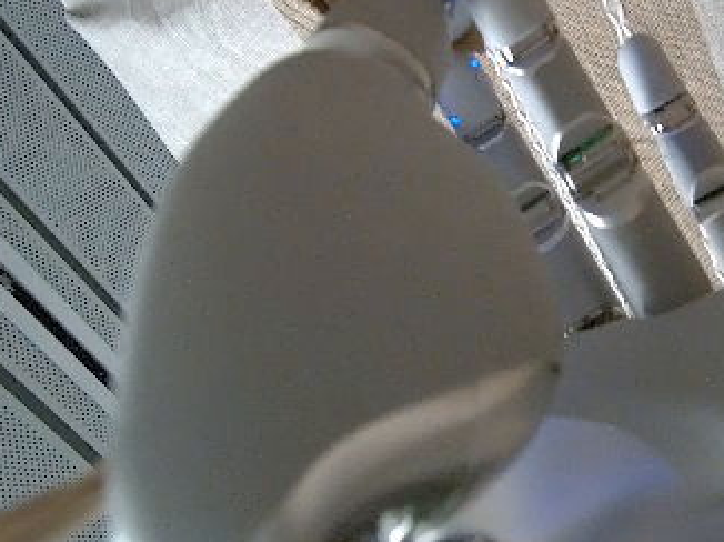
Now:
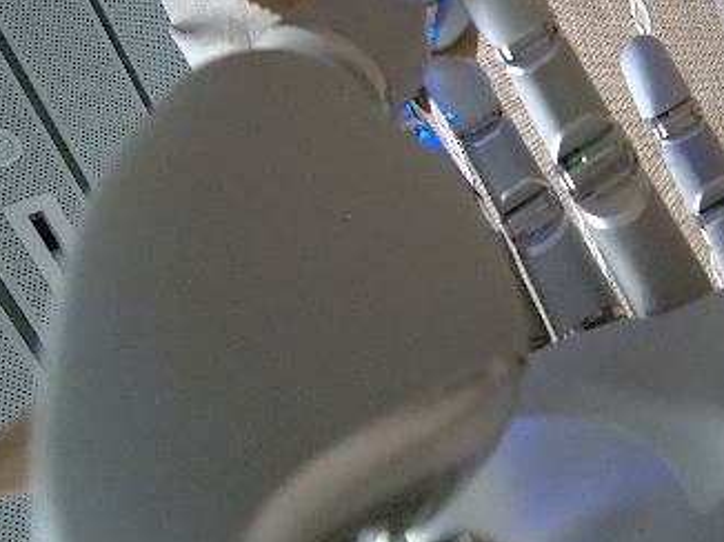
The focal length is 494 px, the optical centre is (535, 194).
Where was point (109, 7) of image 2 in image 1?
[1, 4]
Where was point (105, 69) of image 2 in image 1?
[12, 75]
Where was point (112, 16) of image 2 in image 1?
[6, 14]
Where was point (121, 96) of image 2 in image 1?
[37, 102]
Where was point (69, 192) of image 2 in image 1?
[3, 213]
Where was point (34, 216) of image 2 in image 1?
out of view
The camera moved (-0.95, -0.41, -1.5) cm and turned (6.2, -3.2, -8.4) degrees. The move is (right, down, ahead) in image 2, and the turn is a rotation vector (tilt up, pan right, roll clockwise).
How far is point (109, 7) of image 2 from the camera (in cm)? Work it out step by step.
Same point in image 1: (1, 4)
Lens distortion: small, but non-square pixels can throw off triangulation
Estimated depth ≈ 117.9 cm
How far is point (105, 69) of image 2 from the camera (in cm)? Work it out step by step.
Same point in image 1: (12, 75)
Lens distortion: small, but non-square pixels can throw off triangulation
Estimated depth ≈ 114.7 cm
